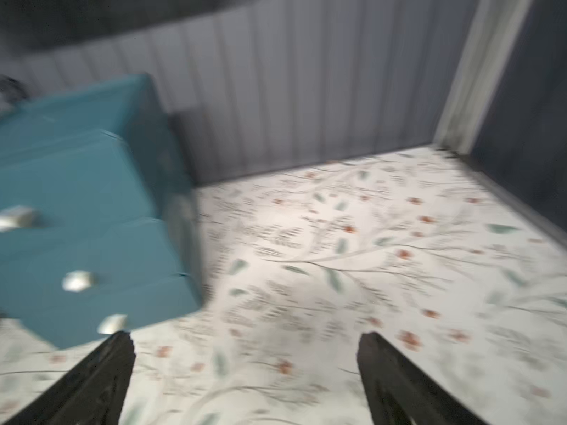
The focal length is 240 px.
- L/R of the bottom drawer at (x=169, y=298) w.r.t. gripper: left
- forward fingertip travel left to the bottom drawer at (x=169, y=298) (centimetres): 14
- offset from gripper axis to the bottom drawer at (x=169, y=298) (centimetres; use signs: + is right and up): -9, -12
